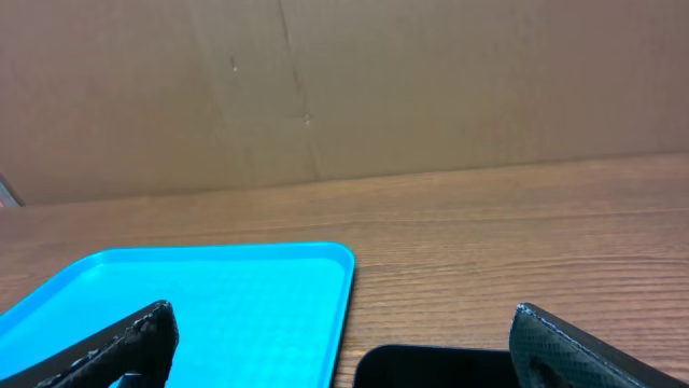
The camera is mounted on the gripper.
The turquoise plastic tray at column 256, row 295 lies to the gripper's left.
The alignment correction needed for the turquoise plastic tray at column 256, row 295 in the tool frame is 9.7cm to the left and 19.7cm down.
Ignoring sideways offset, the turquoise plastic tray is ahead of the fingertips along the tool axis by 23.7cm.
